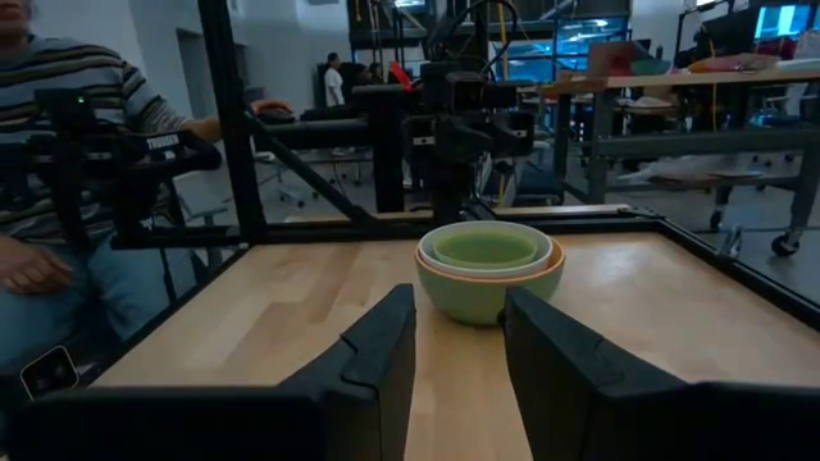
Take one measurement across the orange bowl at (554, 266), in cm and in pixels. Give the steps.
Actual size: about 15.1 cm
Opposite edges: (423, 288), (560, 280)
Size in the image = sqrt((560 - 423)^2 + (288 - 280)^2) = 137 px
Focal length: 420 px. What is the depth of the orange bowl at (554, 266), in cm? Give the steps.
Distance = focal length * actual size / size in the image = 420 * 15.1 / 137 = 46.3 cm
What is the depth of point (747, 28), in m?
3.122
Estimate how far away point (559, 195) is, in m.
2.361
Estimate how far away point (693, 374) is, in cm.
36.8
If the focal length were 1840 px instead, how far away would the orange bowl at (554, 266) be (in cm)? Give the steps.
Distance = focal length * actual size / size in the image = 1840 * 15.1 / 137 = 202.8 cm
